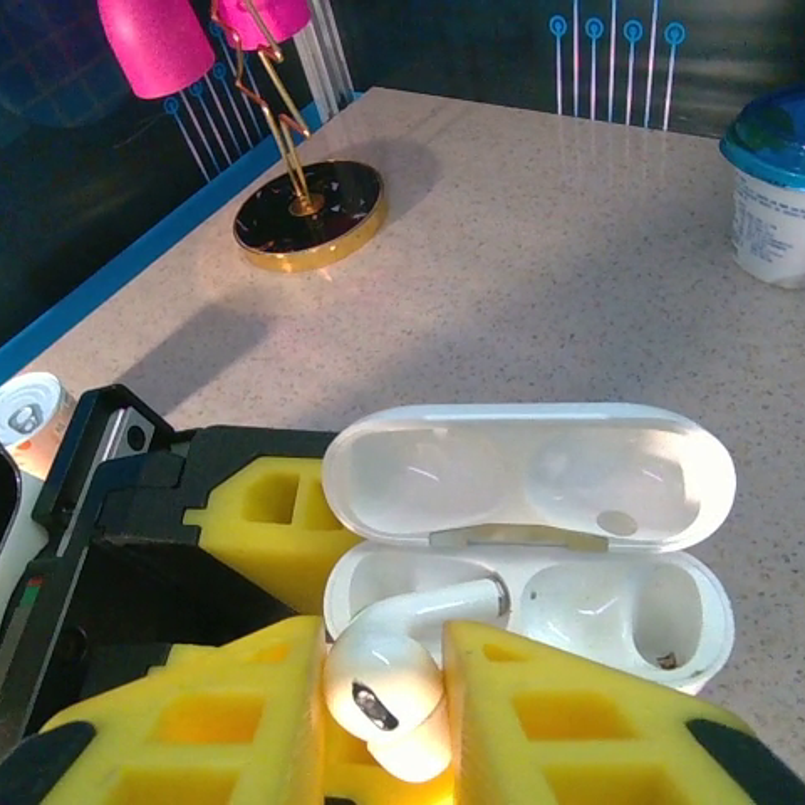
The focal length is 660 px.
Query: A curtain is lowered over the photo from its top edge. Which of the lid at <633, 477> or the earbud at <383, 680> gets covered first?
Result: the lid
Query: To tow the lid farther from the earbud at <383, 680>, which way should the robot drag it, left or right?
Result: right
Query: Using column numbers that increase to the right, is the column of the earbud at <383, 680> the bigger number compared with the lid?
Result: no
